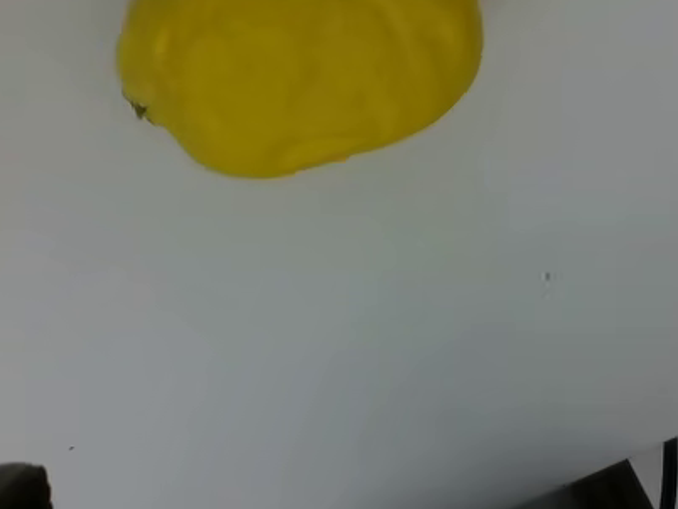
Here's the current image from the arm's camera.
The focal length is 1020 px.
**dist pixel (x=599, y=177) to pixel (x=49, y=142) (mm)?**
154

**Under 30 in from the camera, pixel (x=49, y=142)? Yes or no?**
Yes.

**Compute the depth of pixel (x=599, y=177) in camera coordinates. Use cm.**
29.1

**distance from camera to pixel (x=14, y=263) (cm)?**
29.8

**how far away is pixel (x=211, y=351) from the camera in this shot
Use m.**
0.313

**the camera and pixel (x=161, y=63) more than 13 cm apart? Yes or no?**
Yes.

